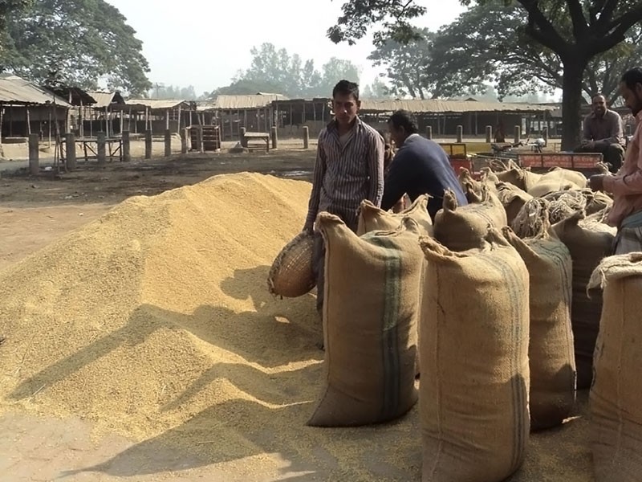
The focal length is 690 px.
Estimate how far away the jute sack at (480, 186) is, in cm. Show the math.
Opposite edges: (459, 179), (495, 179)
Real span ≈ 26.4 cm
Span in the image = 495 − 459 = 36 px
Distance from the camera = focal length × real span / span in the image = 690 × 26.4 / 36 = 506.0 cm
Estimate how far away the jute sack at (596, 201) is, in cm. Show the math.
Opposite edges: (586, 203), (611, 203)
Real span ≈ 16.7 cm
Span in the image = 611 − 586 = 25 px
Distance from the camera = focal length × real span / span in the image = 690 × 16.7 / 25 = 460.9 cm
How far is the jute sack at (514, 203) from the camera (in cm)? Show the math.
Opposite edges: (531, 196), (508, 225)
Real span ≈ 25.4 cm
Span in the image = √((531 − 508)² + (225 − 196)²) = 37 px
Distance from the camera = focal length × real span / span in the image = 690 × 25.4 / 37 = 473.7 cm
